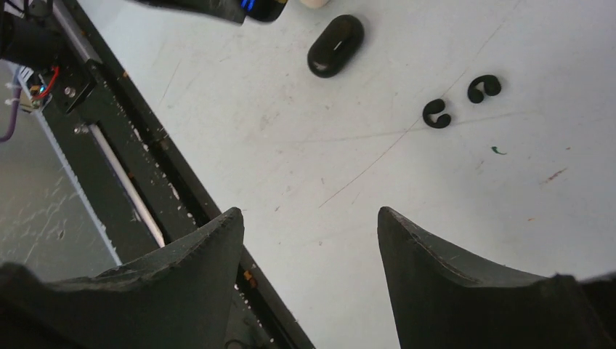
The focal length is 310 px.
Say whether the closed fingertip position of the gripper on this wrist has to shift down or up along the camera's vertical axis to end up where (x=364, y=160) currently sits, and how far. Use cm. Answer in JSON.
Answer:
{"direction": "up", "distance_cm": 3.2}

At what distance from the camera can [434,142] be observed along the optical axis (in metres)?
0.288

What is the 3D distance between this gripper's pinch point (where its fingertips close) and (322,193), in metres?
0.171

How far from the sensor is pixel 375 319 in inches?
11.57

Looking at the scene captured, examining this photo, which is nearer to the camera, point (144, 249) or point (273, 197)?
point (273, 197)

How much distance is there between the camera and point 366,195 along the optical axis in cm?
30.5

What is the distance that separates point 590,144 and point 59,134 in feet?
2.055

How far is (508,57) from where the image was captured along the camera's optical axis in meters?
0.273

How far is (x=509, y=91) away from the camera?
270 mm

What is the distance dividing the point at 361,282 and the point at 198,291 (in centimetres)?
23.6

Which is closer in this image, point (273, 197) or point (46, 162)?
point (273, 197)

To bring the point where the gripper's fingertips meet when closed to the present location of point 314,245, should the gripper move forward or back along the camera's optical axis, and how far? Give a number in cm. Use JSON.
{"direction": "forward", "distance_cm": 16.9}

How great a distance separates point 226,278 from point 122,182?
0.359 metres

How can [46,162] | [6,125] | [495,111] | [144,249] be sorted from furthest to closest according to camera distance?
[6,125] → [46,162] → [144,249] → [495,111]

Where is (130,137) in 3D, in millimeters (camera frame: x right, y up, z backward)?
(-238, 50, -410)

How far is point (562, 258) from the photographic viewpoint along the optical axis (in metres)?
0.250

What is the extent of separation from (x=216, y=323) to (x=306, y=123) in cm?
24.9

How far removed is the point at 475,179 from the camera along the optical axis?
27.5cm

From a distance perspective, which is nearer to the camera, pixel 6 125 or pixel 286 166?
pixel 286 166

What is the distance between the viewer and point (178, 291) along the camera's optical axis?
0.078m

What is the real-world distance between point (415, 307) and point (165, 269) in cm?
7.2

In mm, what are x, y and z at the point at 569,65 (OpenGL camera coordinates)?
(216, 91, -257)

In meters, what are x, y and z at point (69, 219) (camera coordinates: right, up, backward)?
(-0.336, -0.063, -0.431)

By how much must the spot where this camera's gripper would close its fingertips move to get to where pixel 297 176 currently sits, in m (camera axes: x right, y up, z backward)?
(-0.013, 0.016, -0.180)

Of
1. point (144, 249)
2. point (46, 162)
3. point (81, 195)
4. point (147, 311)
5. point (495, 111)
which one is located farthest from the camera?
point (46, 162)

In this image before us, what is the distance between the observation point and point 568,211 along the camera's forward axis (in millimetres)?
251

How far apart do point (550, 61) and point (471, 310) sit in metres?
0.292
